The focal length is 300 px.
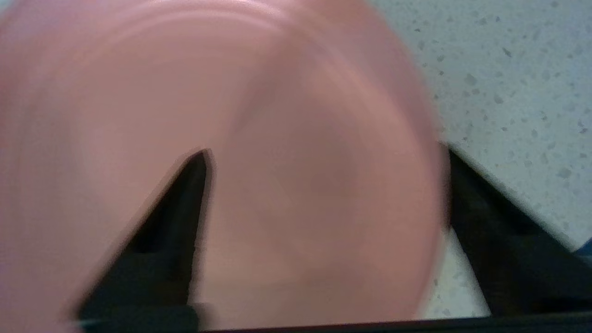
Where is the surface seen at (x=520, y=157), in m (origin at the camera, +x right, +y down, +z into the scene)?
(0.095, -0.006, 0.126)

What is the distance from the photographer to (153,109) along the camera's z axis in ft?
0.435

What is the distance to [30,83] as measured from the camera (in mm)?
131

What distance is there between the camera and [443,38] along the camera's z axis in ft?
0.419

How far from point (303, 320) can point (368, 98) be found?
0.097 m

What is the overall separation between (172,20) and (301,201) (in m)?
0.098

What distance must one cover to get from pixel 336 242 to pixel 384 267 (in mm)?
21

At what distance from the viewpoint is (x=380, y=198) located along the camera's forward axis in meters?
0.122

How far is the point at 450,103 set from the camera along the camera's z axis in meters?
0.127

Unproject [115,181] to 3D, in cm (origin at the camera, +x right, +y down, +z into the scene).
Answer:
(-8.1, 0.5, 13.4)

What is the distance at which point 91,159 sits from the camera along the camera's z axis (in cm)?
13.4

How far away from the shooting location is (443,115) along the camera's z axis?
12.8 centimetres

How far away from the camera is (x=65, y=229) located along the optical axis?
5.25 inches

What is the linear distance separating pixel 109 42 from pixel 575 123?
20.3 cm

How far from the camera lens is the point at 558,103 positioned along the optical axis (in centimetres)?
12.4

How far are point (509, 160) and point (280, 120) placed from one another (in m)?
0.099

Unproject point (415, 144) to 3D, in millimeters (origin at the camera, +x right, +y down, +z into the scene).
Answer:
(48, -11, 122)

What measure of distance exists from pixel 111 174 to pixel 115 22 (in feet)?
0.220
